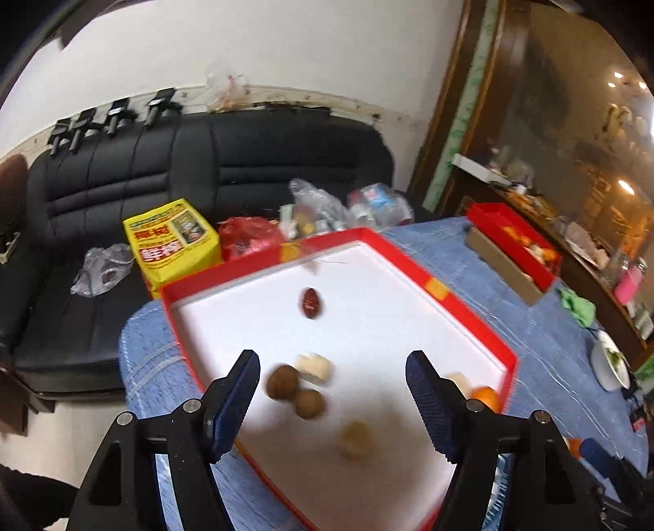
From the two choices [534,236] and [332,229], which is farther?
[332,229]

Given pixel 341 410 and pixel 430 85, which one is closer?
pixel 341 410

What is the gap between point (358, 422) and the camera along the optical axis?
0.492 feet

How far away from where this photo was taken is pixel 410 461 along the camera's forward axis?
0.148 metres

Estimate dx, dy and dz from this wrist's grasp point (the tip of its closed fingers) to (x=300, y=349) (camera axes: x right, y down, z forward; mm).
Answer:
(-23, 13, 67)

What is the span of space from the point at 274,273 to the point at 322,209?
629 mm

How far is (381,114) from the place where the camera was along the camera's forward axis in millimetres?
1164

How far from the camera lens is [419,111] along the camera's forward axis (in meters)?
1.222

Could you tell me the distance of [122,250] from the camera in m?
0.673

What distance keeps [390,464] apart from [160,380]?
0.580ft

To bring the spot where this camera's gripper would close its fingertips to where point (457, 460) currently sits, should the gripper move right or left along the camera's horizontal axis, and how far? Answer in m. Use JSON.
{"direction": "right", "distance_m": 0.040}

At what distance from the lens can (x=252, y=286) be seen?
0.756ft

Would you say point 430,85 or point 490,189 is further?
point 430,85

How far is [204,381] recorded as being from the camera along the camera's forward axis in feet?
0.508

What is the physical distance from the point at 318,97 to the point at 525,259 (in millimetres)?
1170

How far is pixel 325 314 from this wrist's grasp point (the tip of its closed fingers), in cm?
10.3

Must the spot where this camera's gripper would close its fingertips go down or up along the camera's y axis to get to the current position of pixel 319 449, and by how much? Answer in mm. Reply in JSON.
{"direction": "down", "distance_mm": 72}

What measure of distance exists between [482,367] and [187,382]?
0.941ft

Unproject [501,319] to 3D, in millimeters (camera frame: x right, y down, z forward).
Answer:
(258, 43, 311)

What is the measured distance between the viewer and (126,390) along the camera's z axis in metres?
0.139

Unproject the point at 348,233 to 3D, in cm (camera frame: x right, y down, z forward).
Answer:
(2.5, -7.1, 30.9)

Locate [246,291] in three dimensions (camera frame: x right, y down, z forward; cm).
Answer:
(-7.6, 0.1, 22.5)

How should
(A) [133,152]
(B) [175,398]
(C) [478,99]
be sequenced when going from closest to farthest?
(B) [175,398] < (A) [133,152] < (C) [478,99]

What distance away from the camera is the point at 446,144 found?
1.153 meters

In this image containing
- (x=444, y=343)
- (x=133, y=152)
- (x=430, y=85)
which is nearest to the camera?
(x=444, y=343)

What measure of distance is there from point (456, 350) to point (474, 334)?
3.9 centimetres

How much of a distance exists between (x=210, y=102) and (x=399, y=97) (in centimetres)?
105.2
